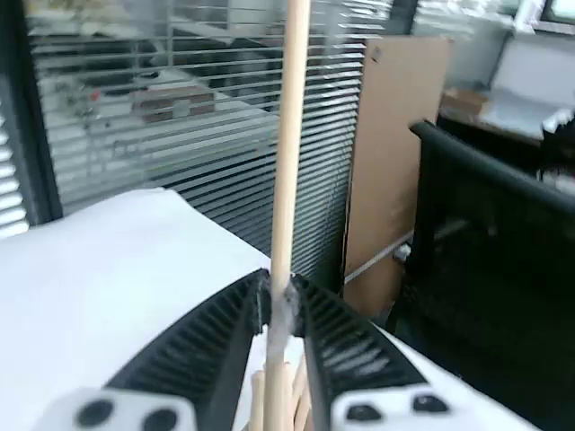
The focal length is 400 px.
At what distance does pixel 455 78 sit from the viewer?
63.43 inches

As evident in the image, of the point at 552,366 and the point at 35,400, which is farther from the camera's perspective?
the point at 552,366

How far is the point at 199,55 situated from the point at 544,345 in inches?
28.95

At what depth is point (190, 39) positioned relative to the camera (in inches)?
27.12

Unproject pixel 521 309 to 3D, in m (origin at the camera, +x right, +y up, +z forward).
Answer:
(0.342, -0.142, 0.617)

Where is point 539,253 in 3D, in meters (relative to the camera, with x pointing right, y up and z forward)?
(0.312, -0.049, 0.521)

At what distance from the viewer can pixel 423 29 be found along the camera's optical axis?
1.253m

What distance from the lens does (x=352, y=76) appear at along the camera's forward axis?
41.80 inches

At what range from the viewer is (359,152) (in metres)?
1.121

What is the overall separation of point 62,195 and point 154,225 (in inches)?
5.97

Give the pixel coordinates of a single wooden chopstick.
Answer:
(289, 134)

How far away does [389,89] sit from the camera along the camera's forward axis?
3.739ft

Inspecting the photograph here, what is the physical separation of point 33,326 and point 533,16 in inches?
86.70

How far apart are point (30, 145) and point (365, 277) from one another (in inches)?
40.96

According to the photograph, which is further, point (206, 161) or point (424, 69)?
point (424, 69)

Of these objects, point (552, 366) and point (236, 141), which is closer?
point (552, 366)

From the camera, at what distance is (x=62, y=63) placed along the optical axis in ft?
1.821

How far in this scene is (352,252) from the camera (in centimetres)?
123.7
